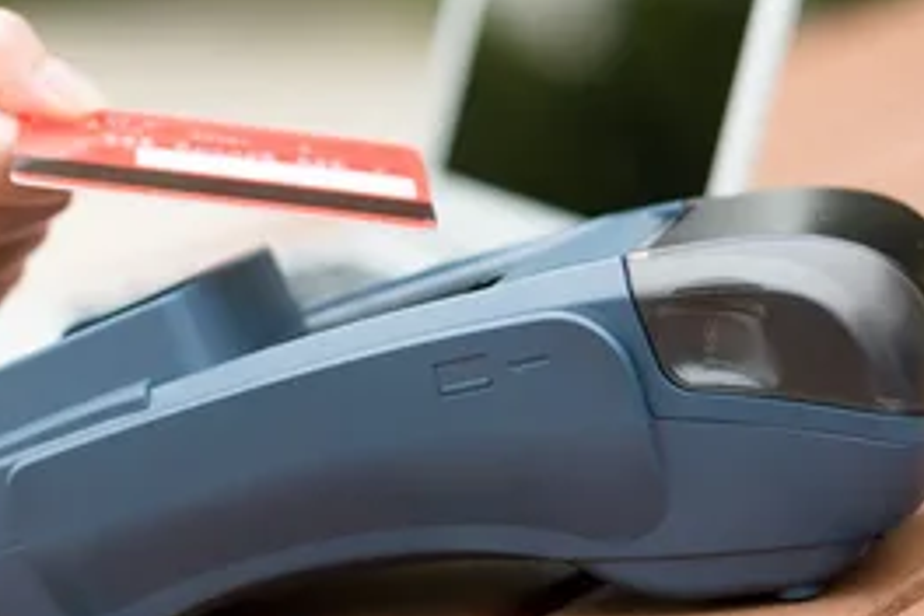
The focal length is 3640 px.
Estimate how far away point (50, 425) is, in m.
0.68
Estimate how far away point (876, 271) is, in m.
0.64
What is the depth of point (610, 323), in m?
0.64
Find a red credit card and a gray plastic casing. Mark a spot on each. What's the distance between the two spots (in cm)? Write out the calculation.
Red credit card: at (225, 166), depth ≈ 65.9 cm
Gray plastic casing: at (467, 421), depth ≈ 65.3 cm
Gap in the image plane ≈ 6.3 cm
Depth gap = 65.9 - 65.3 = 0.6 cm
Straight-line distance = √(gap in the image plane² + depth gap²) = √(6.3² + 0.6²) = 6.3 cm
